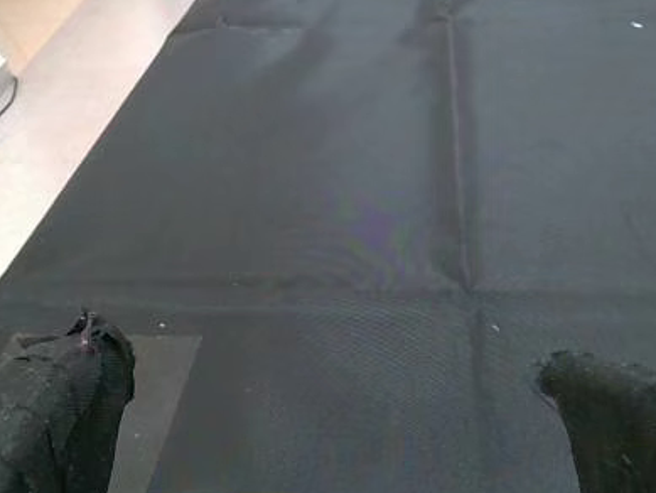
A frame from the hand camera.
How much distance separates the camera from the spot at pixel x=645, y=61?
329 millimeters
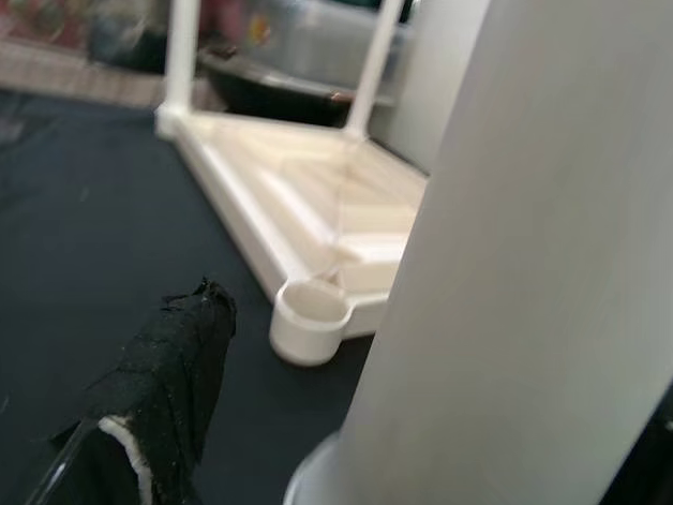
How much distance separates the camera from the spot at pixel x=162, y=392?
65 millimeters
